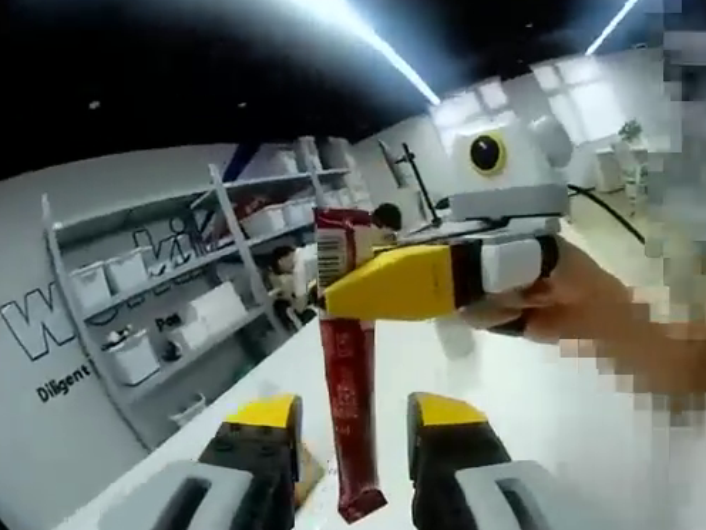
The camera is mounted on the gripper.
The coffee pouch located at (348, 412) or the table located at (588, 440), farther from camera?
Probably the table.

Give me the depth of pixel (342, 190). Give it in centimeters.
I'd say 405.1 centimeters.

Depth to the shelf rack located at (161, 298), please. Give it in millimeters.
2168 millimeters or so.

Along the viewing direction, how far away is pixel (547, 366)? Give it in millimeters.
432 millimeters.

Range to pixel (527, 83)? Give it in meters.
Roughly 3.601 meters from the viewpoint.

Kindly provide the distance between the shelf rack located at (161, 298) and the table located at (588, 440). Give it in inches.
Straight line: 107.1 inches.

